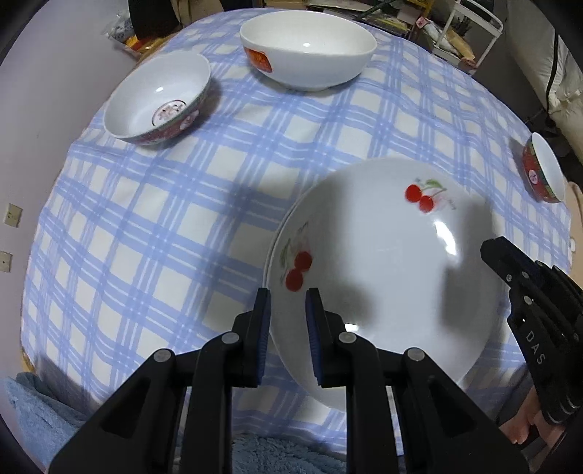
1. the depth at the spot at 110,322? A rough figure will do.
Approx. 15 cm
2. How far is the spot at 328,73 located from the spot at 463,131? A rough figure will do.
Approx. 19 cm
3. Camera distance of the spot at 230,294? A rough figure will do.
Approx. 16 cm
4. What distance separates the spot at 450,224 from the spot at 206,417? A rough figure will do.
Approx. 20 cm
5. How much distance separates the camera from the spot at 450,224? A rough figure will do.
Approx. 15 cm
